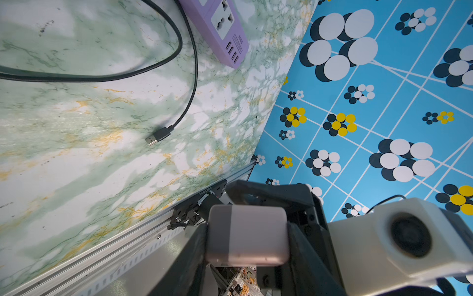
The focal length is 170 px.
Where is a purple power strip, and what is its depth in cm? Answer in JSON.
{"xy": [212, 14], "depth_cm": 19.9}
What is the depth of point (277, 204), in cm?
13.5
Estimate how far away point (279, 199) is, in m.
0.134
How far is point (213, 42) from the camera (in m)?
0.229
